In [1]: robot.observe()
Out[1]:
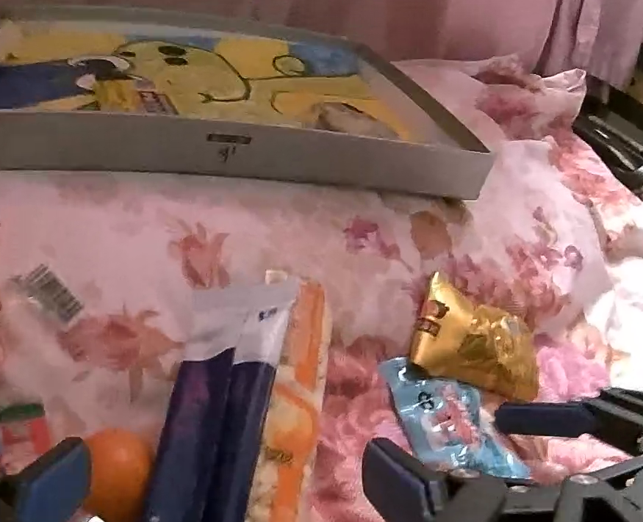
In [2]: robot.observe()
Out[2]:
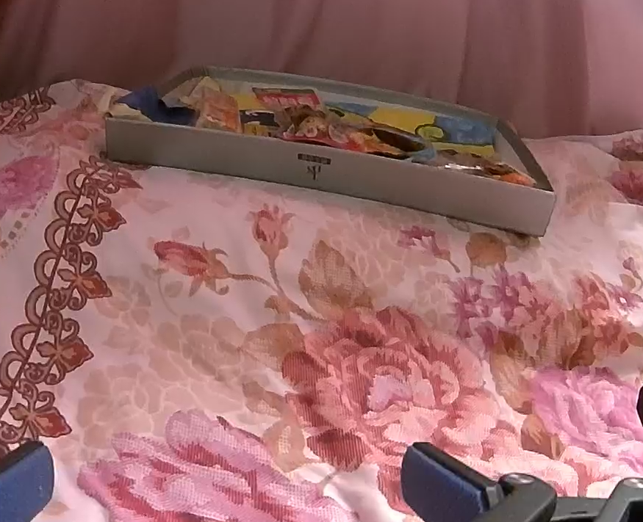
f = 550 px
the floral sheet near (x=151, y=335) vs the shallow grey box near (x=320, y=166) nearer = floral sheet
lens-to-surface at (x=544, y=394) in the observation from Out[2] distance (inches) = 12.7
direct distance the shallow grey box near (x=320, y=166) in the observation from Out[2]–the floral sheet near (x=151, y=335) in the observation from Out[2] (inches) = 6.8
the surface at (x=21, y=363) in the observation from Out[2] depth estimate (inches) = 9.6
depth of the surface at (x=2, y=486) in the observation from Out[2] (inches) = 3.5
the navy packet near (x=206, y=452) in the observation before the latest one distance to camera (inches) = 6.5
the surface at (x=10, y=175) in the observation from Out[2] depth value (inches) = 12.9
